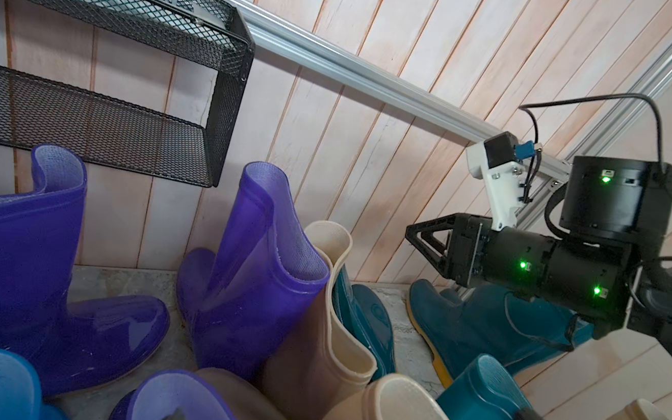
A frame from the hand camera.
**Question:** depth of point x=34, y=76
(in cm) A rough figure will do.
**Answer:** About 35 centimetres from the camera.

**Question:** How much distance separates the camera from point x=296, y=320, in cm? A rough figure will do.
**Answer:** 31 centimetres.

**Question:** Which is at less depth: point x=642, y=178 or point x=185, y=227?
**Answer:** That would be point x=642, y=178.

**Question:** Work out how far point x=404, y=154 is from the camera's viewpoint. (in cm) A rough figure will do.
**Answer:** That's 59 centimetres.

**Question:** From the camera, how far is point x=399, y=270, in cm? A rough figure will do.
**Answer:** The depth is 78 centimetres.

